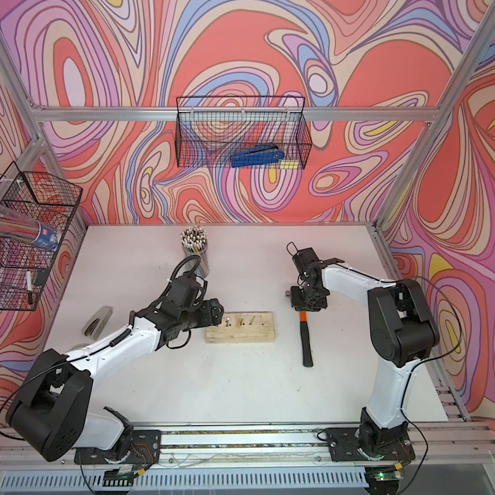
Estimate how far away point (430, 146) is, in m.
0.977
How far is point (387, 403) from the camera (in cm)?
60.8
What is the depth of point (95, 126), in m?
0.956
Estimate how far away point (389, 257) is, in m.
1.192
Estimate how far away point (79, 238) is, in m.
1.230
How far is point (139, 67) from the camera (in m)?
0.840
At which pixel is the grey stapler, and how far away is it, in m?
(94, 324), 0.926 m
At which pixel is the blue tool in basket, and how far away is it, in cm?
(271, 154), 87.9 cm
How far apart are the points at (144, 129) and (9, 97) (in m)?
0.362
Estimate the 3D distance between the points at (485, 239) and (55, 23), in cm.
117.3
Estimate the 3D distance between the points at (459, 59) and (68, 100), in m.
1.075
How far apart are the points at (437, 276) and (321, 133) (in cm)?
56.9
